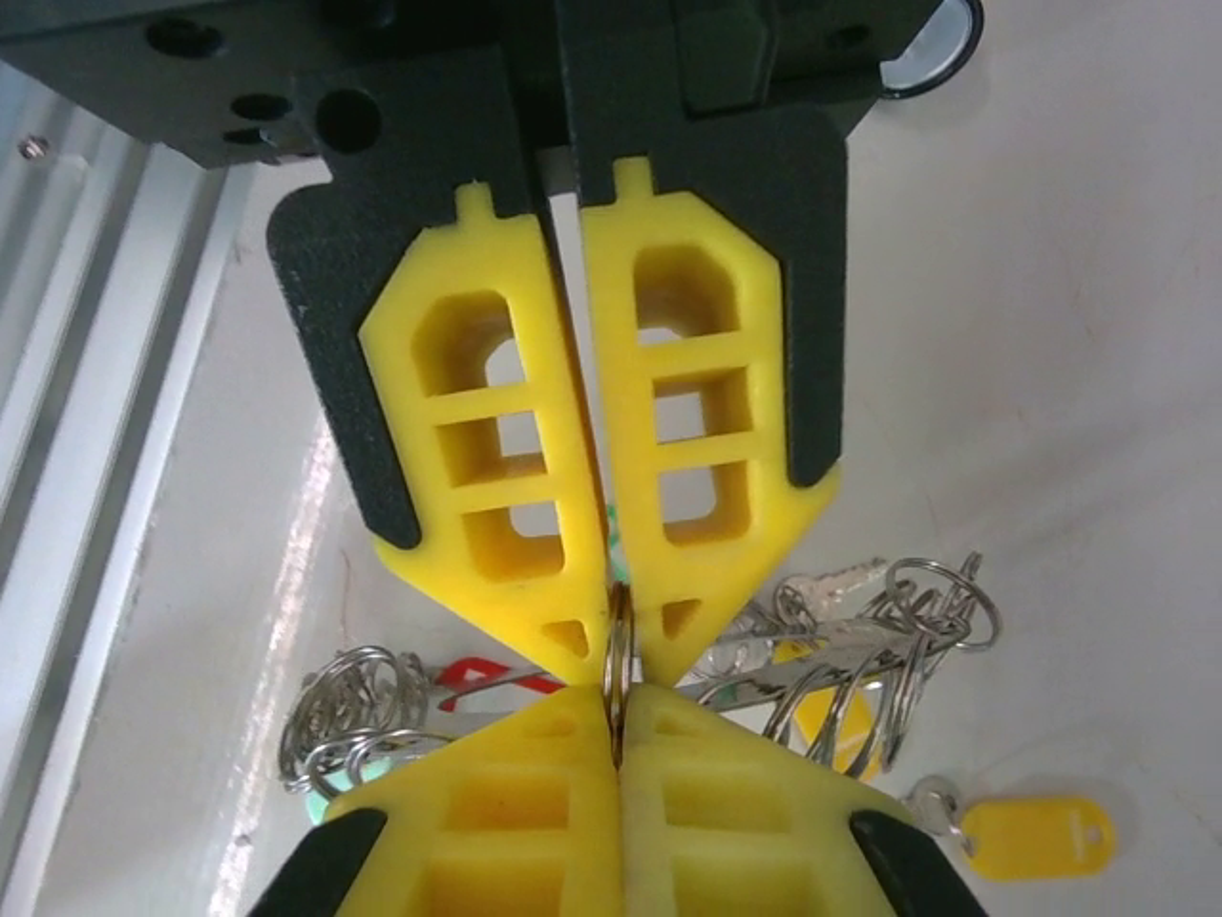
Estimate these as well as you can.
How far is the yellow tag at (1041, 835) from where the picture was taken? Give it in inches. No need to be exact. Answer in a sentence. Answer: The range from the camera to the yellow tag at (1041, 835) is 9 inches.
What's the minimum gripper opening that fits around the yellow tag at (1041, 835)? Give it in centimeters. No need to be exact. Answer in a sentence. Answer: The breadth of the yellow tag at (1041, 835) is about 2 centimeters.
